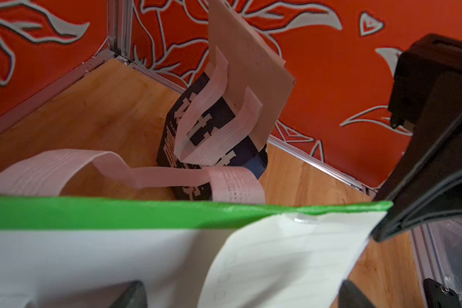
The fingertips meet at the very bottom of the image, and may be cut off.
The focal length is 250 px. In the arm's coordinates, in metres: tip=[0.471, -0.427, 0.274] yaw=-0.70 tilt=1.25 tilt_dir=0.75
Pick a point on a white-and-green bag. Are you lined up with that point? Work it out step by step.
White-and-green bag: pixel (2, 274)
Going straight down, the gripper lands at: (243, 293)
Error right in the picture ~ -0.075 m
Error up in the picture ~ -0.002 m
Picture right, in the arm's axes = (cos(yaw), sin(yaw)) = (cos(-0.70), sin(-0.70)) = (0.765, -0.644)
Picture up, in the arm's axes = (-sin(yaw), cos(yaw)) = (0.644, 0.765)
Move = error right * picture right + error up * picture up = -0.075 * (0.765, -0.644) + (-0.002) * (0.644, 0.765) = (-0.059, 0.047) m
Target = tip + move = (0.471, -0.427) + (-0.059, 0.047) = (0.412, -0.380) m
Length of the move = sqrt((-0.059)**2 + 0.047**2) = 0.075 m
Lined up (within 0.02 m)? 0.075 >= 0.02, so no
